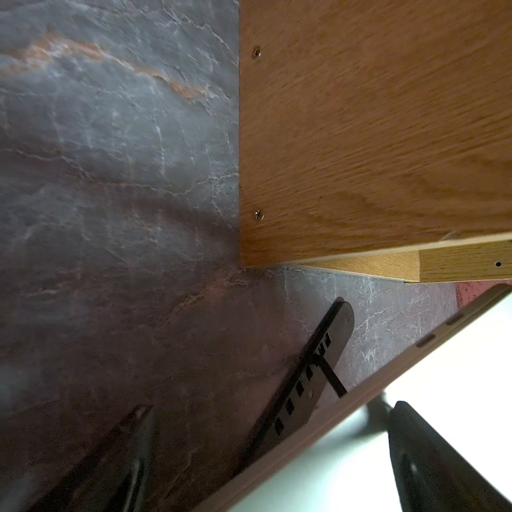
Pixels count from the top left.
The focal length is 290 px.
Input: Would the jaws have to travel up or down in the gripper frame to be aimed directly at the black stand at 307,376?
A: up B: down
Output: B
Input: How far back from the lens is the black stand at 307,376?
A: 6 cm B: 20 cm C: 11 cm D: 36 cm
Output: B
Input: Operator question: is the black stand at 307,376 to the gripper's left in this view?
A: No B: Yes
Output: A
